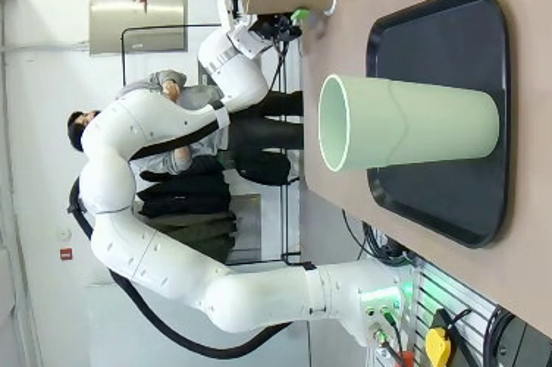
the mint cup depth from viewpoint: 17.1 in
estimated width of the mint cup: 2.9 in
